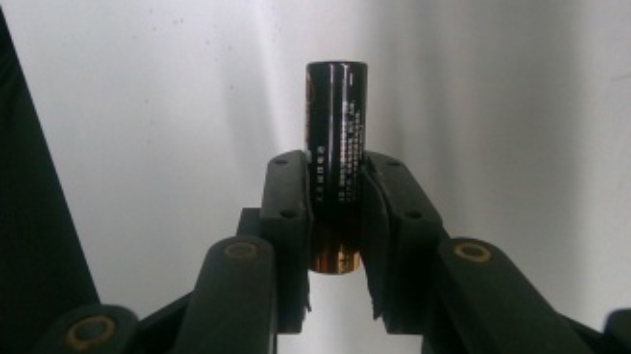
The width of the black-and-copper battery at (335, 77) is 1.3 cm.
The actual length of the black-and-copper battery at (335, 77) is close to 5.3 cm.
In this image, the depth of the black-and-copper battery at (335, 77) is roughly 9.7 cm.
